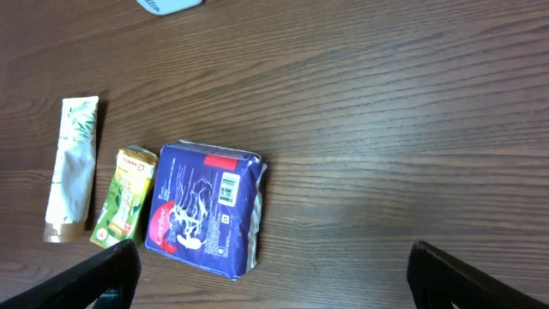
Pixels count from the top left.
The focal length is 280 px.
- If you push the tube sideways from its right side, as seen from the camera, does it move away from the gripper or toward the gripper?
= away from the gripper
- Which of the tube or the purple pack sits with a smaller gap to the image's upper border?
= the tube
- Which way, left or right in the camera view, would the purple pack need to slide to close the horizontal gap with the tube?
= left
- For a loop over y counting up from 0 in top-left-origin pixel coordinates, which is reached first, the tube or the purple pack?
= the tube
